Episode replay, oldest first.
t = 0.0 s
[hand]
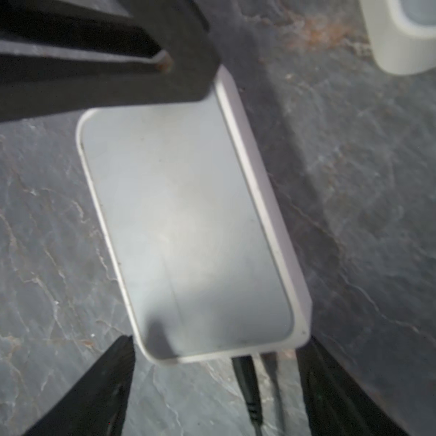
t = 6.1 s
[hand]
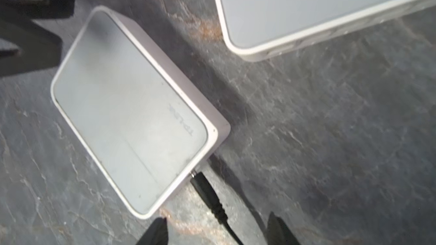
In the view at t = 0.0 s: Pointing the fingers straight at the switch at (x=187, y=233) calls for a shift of 0.01 m left and 0.04 m up.
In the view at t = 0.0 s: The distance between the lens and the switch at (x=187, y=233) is 0.09 m.
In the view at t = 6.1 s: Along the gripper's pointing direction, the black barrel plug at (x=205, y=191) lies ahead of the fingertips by 0.02 m.
